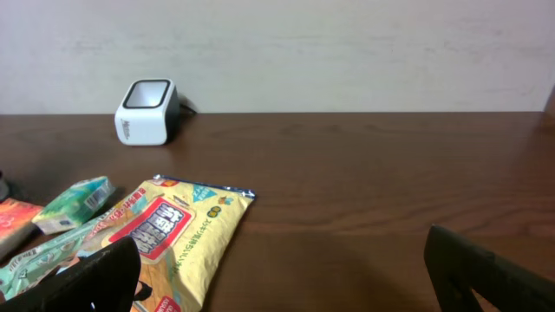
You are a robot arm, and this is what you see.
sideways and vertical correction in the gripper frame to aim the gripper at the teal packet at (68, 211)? Left: 23 cm and down: 11 cm
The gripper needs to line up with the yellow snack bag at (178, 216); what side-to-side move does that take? Left: 10 cm
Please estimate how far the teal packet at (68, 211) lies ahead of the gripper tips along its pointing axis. Roughly 18 cm
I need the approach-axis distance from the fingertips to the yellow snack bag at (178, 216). Roughly 17 cm
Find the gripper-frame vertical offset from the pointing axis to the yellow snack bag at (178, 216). Down: 11 cm
